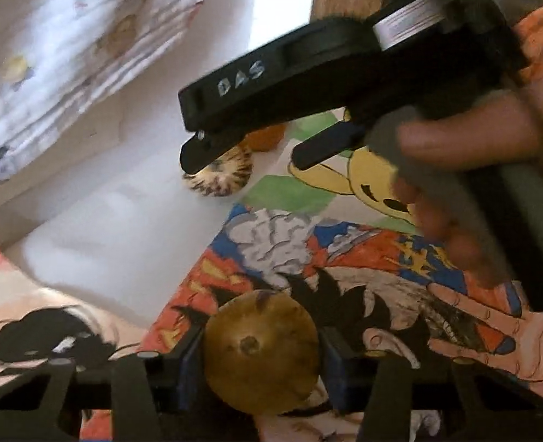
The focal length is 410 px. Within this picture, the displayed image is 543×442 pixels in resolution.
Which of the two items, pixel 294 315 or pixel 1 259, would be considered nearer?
pixel 294 315

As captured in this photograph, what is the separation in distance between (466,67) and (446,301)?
0.506 feet

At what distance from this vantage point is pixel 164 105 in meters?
0.34

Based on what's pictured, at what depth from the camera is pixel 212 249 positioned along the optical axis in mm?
247

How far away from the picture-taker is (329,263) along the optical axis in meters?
0.25

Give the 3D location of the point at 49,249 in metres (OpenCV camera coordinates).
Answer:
(-0.137, 0.016, 0.224)

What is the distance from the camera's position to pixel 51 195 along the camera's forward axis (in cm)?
24.6

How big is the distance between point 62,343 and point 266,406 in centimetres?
10.9

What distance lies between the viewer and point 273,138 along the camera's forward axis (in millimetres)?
365

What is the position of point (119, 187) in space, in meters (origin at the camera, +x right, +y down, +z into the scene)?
(-0.113, -0.025, 0.288)

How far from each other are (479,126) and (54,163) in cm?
24.4

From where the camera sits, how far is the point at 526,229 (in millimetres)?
114

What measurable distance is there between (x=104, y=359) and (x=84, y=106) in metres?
0.14

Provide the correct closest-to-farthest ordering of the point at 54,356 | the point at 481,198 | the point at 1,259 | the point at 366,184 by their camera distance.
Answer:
the point at 481,198, the point at 54,356, the point at 1,259, the point at 366,184

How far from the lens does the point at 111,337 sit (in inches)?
7.14

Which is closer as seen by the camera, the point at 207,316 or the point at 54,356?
the point at 54,356

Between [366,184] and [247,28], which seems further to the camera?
[247,28]

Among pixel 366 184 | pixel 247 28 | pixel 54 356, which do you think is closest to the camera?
pixel 54 356

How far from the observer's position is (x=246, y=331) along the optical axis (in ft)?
0.43

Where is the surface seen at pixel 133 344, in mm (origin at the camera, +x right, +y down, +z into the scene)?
(-66, 59, 181)

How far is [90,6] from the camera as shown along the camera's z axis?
0.18 meters

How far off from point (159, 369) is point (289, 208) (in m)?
0.21

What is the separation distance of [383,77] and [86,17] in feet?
0.53
